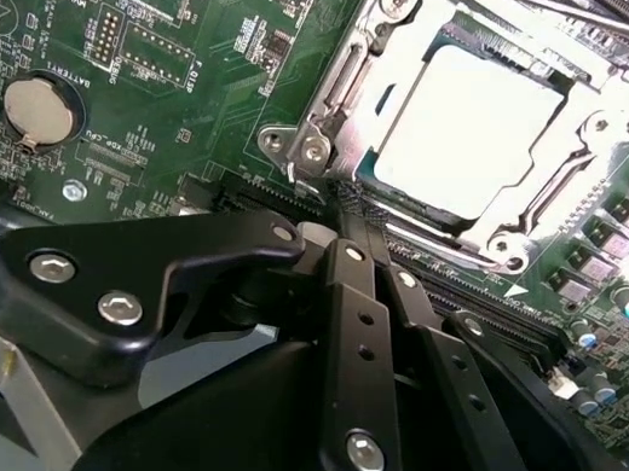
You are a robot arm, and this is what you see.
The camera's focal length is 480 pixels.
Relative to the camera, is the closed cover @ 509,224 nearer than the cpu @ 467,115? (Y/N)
N.

